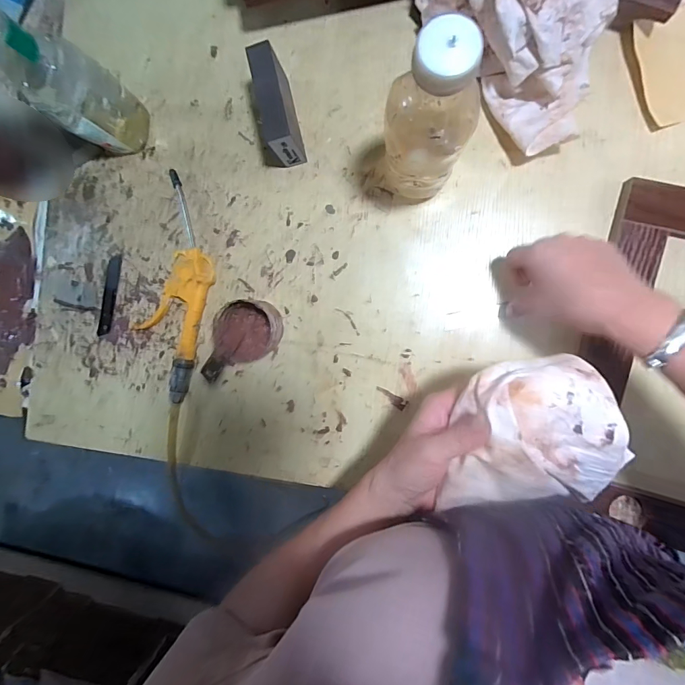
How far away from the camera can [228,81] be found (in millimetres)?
441

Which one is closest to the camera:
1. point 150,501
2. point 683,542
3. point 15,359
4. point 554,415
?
point 554,415

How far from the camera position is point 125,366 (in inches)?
19.01

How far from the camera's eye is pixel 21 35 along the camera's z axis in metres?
0.302

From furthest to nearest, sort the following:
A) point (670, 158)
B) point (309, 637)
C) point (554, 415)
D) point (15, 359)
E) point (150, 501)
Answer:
point (150, 501), point (15, 359), point (670, 158), point (554, 415), point (309, 637)

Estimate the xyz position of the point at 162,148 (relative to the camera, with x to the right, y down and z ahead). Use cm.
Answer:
(-21.3, -23.1, 45.2)

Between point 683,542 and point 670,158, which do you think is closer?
point 670,158

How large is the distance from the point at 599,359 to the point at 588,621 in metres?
0.276

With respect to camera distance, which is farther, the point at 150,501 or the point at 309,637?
the point at 150,501

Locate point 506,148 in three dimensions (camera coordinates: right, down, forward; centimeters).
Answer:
(17.7, -21.0, 40.6)

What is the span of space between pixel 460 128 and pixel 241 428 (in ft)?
1.255

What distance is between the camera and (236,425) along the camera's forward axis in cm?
47.3

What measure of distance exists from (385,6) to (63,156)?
0.455 metres

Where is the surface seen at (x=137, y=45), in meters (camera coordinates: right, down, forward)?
(-0.245, -0.358, 0.447)

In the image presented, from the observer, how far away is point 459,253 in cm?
42.2

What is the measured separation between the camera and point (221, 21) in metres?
0.437

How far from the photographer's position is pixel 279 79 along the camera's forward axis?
37.0 centimetres

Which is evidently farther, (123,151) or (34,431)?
(34,431)

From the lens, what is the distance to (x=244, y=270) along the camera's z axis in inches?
18.00

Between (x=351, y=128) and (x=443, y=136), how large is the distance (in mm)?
190

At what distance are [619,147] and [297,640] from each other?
50.3 cm

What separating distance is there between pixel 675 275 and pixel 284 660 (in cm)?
46.4

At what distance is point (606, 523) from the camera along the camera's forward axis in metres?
0.318
